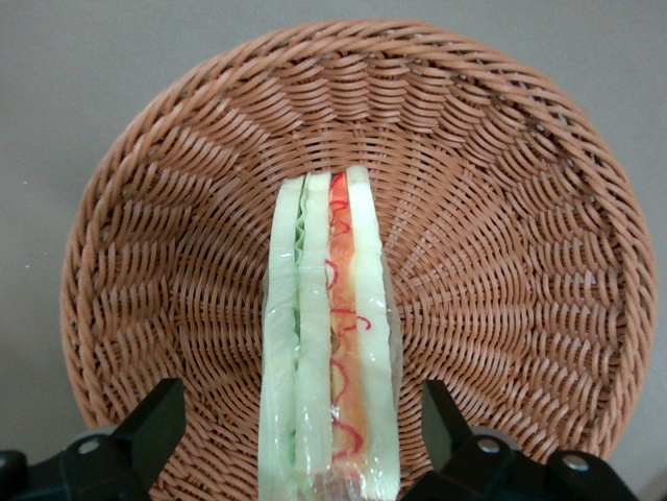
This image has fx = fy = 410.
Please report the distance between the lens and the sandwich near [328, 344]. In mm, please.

153 mm

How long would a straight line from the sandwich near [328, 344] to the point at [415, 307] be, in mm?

104 mm

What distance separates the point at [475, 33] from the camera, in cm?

22.7 cm

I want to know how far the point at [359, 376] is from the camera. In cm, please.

14.8 cm

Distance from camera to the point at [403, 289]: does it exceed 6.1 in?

Yes

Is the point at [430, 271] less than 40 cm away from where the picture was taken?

Yes

